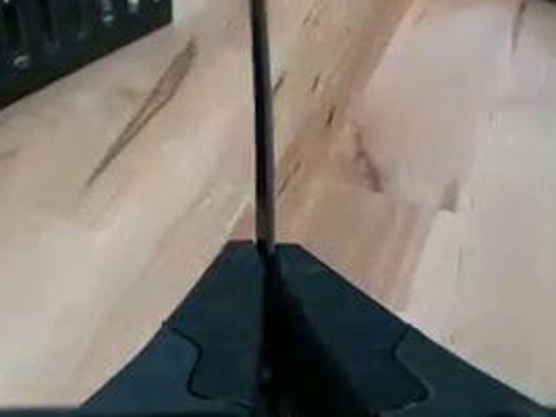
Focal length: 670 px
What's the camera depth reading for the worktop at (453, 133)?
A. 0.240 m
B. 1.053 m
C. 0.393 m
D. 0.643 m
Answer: A
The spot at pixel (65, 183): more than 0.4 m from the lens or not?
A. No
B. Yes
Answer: A
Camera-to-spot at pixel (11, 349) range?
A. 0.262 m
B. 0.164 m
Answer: B
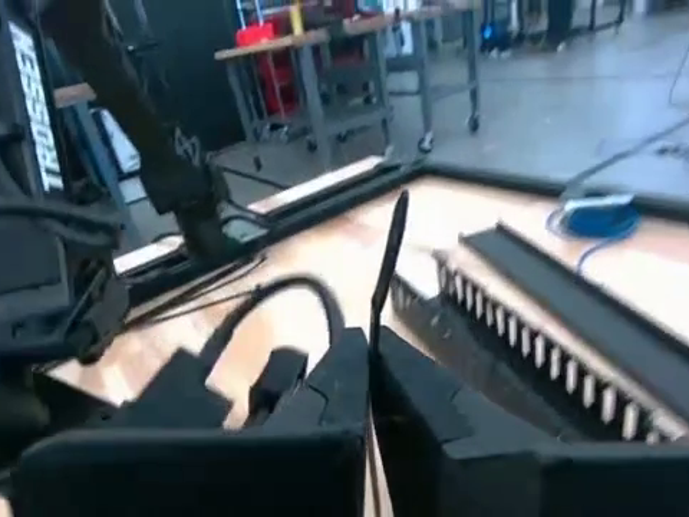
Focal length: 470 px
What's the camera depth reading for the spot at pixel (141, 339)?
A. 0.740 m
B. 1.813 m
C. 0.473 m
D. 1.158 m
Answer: C
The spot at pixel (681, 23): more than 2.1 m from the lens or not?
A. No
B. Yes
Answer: B
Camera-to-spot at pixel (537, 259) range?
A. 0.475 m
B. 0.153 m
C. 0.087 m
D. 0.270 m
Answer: A
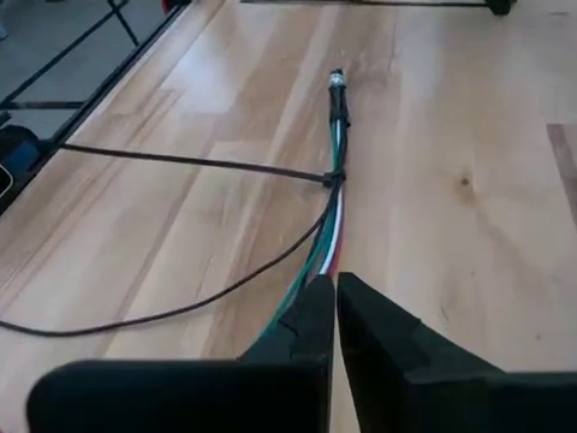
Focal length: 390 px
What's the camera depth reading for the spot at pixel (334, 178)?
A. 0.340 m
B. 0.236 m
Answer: B
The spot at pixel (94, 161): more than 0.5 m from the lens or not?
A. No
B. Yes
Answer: A
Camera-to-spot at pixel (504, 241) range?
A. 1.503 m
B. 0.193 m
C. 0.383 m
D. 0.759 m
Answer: B
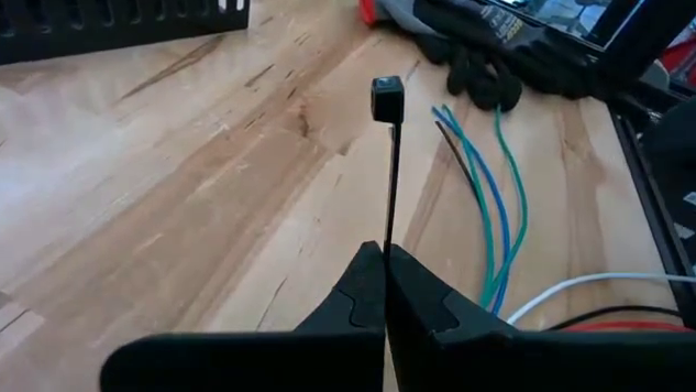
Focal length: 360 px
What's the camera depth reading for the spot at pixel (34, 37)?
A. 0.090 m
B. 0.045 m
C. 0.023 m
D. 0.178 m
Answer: D
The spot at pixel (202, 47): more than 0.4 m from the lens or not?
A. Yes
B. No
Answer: B
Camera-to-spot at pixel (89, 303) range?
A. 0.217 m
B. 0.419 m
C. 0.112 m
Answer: C
